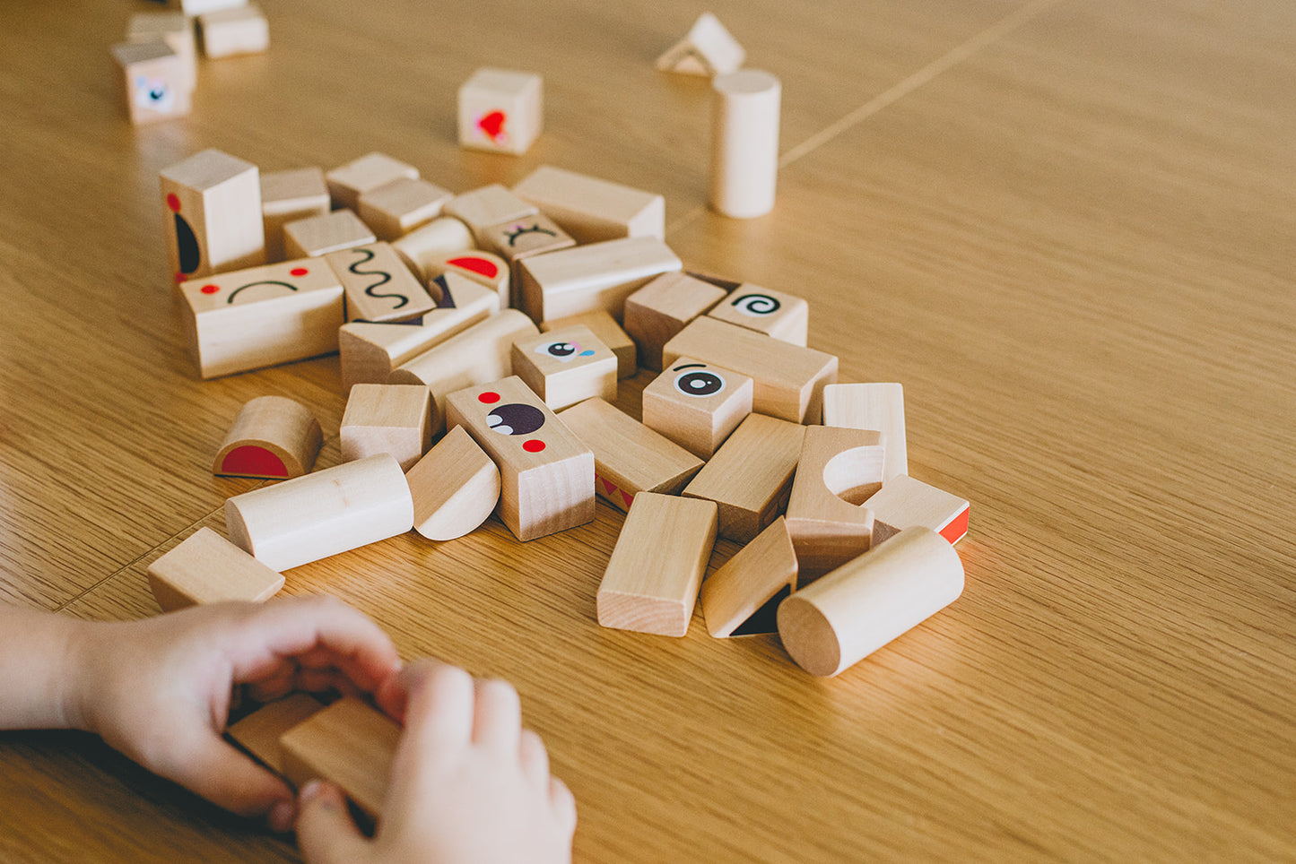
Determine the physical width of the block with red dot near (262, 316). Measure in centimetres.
The true width of the block with red dot near (262, 316) is 5.6 centimetres.

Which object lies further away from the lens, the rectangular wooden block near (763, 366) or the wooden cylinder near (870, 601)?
In terms of distance to the camera, between the rectangular wooden block near (763, 366) and the wooden cylinder near (870, 601) the larger belongs to the rectangular wooden block.

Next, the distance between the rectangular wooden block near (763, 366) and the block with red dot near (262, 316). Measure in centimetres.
Taking depth into account, the rectangular wooden block near (763, 366) and the block with red dot near (262, 316) are 17.5 centimetres apart.

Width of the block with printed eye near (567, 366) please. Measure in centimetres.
Side to side, the width of the block with printed eye near (567, 366) is about 2.8 centimetres.

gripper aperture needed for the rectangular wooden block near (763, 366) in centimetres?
To fit around the rectangular wooden block near (763, 366), the fingers should spread 2.4 centimetres.

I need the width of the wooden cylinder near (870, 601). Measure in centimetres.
A gripper closing on the wooden cylinder near (870, 601) needs an opening of about 2.5 centimetres.

